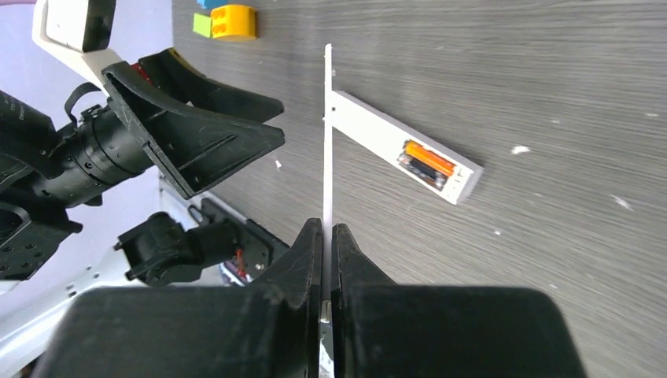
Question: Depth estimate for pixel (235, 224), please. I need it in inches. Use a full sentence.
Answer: Measured from the camera, pixel (235, 224) is 20.2 inches away.

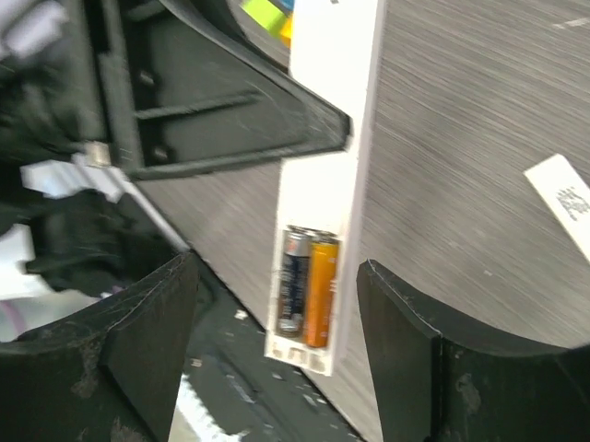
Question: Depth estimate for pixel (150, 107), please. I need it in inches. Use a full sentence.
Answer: Measured from the camera, pixel (150, 107) is 6.1 inches away.

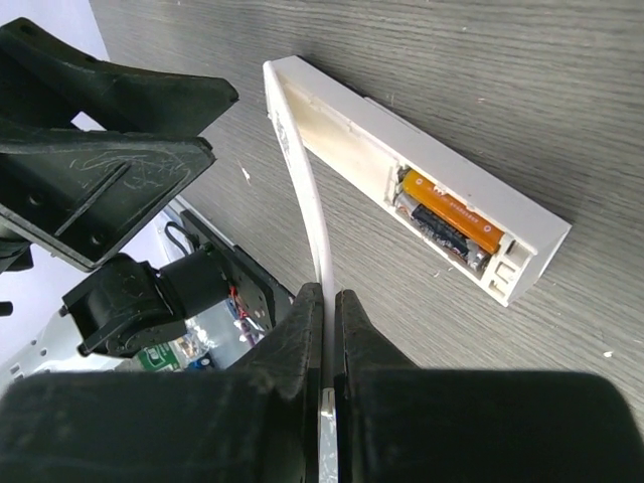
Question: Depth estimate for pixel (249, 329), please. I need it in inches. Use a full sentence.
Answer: Measured from the camera, pixel (249, 329) is 21.3 inches away.

